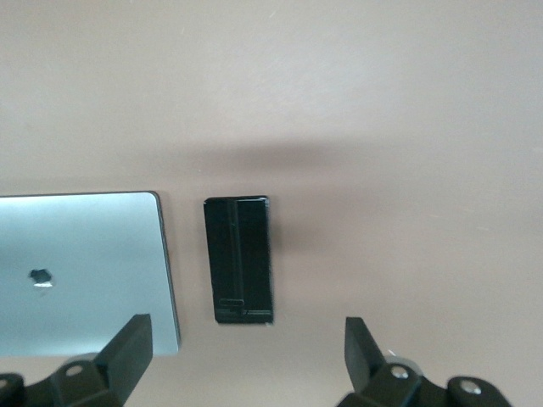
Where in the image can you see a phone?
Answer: column 241, row 263
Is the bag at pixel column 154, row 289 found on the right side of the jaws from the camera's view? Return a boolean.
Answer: Not in frame.
